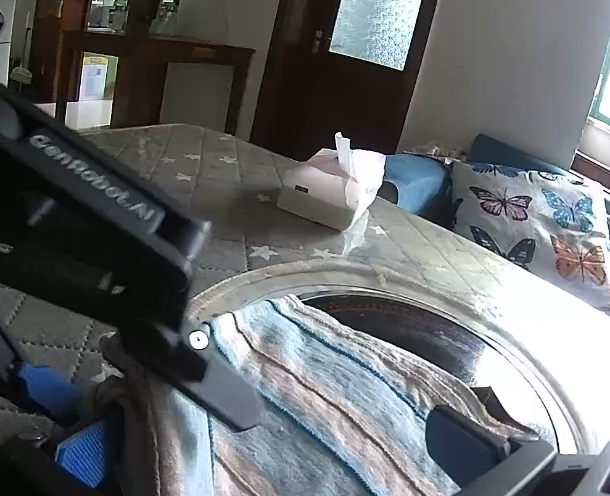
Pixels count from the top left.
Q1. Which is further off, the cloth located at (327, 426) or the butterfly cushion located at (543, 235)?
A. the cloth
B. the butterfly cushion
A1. B. the butterfly cushion

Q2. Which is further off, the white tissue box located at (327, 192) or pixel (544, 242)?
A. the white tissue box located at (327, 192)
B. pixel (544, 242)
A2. B. pixel (544, 242)

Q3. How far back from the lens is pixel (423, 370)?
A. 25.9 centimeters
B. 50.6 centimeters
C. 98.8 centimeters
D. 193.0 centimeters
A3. A. 25.9 centimeters

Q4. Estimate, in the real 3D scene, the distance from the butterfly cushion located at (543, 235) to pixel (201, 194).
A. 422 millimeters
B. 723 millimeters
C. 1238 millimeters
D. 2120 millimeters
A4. C. 1238 millimeters

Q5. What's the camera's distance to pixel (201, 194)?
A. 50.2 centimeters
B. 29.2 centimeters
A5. A. 50.2 centimeters

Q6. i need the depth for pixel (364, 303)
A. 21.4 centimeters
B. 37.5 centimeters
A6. B. 37.5 centimeters

